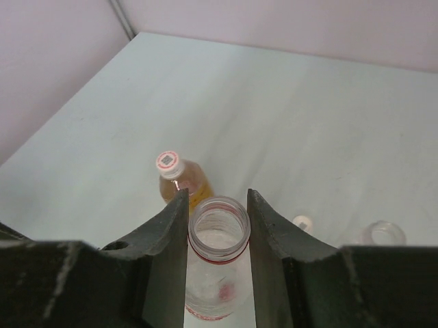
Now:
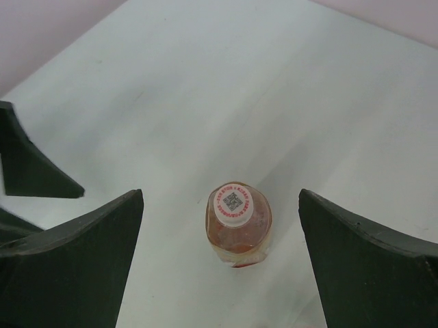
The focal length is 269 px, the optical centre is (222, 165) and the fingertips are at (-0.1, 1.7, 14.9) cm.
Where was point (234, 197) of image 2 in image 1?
[167, 157]
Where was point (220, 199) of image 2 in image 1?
[159, 160]
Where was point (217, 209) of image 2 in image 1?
[158, 166]
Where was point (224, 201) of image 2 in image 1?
[162, 161]
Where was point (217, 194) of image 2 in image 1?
[157, 158]
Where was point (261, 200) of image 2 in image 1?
[194, 166]
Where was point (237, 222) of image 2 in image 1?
[172, 172]
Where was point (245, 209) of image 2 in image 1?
[174, 162]
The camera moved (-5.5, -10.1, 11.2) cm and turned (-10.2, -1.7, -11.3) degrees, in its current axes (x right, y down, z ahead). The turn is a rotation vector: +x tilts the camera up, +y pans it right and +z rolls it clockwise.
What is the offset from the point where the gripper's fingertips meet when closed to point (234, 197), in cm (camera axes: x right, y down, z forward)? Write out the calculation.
Same point in image 1: (167, 157)
Lens distortion: small
Without the rotation = (167, 157) rotated by (10.2, 1.7, 11.3) degrees = (181, 99)
Parallax in y = 99 - 197 = -98 px
Pixels from centre = 99 - 165 = -66 px
Depth = (focal length · move down - pixels from centre · move ahead) / parallax = (269 · (-10.1) - (-66) · 11.2) / (-98) = (-2716.9 - (-739.2)) / (-98) = -1977.7 / (-98) = 20.2 cm
Right of the camera = (x - centre x) · depth / focal length = (234 - 222) · 20.2 / 269 = 0.9 cm
Down from the camera = (y - centre y) · depth / focal length = (197 - 165) · 20.2 / 269 = 2.4 cm
From the fingertips = (right, down, depth) - fingertips = (0.9, 2.4, 20.2) - (-0.1, 1.7, 14.9) = (1.0, 0.7, 5.3) cm
Between the fingers? no
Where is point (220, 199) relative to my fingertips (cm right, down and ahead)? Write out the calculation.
Same point in image 1: (159, 160)
Lens distortion: small
Without the rotation = (159, 160) rotated by (10.2, 1.7, 11.3) degrees = (173, 100)
Parallax in y = 100 - 199 = -99 px
Pixels from centre = 100 - 165 = -65 px
Depth = (focal length · move down - pixels from centre · move ahead) / parallax = (269 · (-10.1) - (-65) · 11.2) / (-99) = (-2716.9 - (-728)) / (-99) = -1988.9 / (-99) = 20.1 cm
Right of the camera = (x - centre x) · depth / focal length = (220 - 222) · 20.1 / 269 = -0.1 cm
Down from the camera = (y - centre y) · depth / focal length = (199 - 165) · 20.1 / 269 = 2.5 cm
From the fingertips = (right, down, depth) - fingertips = (-0.1, 2.5, 20.1) - (-0.1, 1.7, 14.9) = (0.0, 0.8, 5.2) cm
Between the fingers? no
